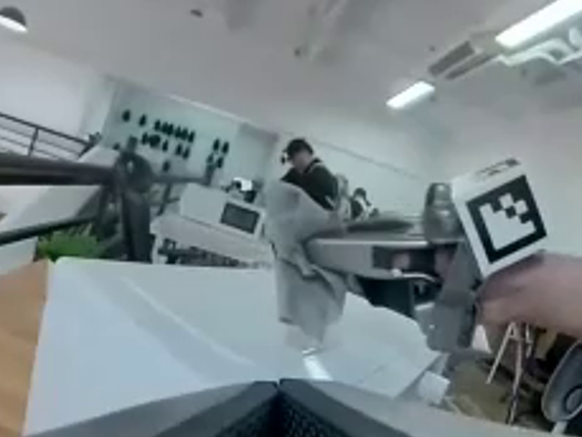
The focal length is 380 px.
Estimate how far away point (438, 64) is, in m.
3.709
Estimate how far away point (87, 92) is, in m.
5.842
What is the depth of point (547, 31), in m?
2.424
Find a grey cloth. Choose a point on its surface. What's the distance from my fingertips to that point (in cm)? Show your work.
Where the fingertips would meet: pixel (305, 364), depth ≈ 11.0 cm
Grey cloth: pixel (308, 293), depth ≈ 32.5 cm
Forward = object depth − fingertip depth = 32.5 − 11.0 = 21.5 cm
Right of the fingertips ≈ 1.8 cm
Down from the fingertips ≈ 3.9 cm
Total distance = √(forward² + right² + down²) = √(21.5² + 1.8² + 3.9²) = 21.9 cm
